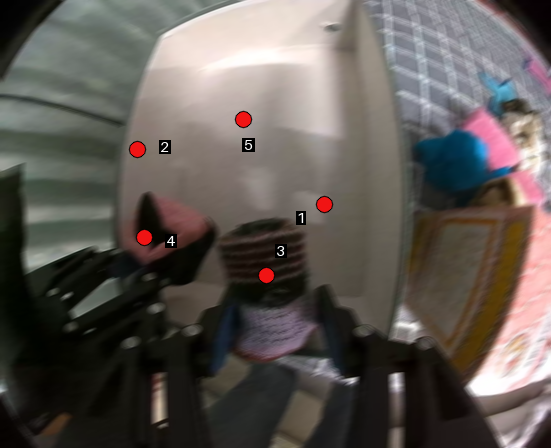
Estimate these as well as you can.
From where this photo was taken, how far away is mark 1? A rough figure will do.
15 cm.

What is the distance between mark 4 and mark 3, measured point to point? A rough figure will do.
11 cm.

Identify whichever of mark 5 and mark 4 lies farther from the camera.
Mark 5.

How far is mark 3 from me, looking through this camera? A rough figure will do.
9 cm.

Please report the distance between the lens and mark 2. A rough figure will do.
16 cm.

